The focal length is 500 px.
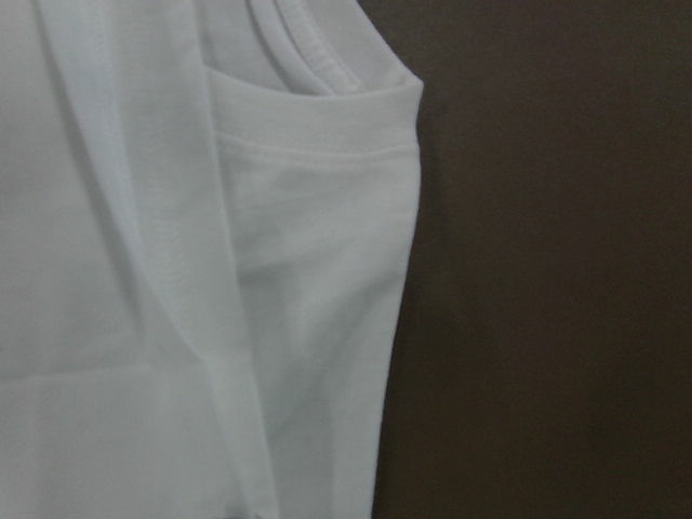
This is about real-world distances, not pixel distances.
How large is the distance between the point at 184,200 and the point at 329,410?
8.4cm

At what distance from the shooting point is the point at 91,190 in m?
0.162

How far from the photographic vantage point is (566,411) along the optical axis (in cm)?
17.3

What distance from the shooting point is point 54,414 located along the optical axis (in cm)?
15.3

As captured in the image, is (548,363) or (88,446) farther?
(548,363)

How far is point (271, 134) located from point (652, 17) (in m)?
0.156

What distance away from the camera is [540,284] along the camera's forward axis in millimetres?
178

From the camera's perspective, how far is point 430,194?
177 millimetres

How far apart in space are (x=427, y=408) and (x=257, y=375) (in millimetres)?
58

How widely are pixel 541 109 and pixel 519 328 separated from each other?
81 mm

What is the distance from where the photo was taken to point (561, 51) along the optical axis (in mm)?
189

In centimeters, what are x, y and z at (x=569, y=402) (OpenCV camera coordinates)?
(7.7, 5.0, 17.4)

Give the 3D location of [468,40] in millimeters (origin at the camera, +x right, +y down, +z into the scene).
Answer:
(45, -81, 185)

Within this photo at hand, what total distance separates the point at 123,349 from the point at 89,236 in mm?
38

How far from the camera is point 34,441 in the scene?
15.1 centimetres

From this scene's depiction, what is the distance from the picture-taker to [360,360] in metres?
0.166

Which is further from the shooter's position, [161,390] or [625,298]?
[625,298]

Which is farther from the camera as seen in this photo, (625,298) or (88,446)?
(625,298)

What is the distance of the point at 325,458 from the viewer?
0.528 ft

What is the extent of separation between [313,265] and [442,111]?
0.073 metres

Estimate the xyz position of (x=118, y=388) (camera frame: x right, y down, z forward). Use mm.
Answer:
(-72, 41, 156)
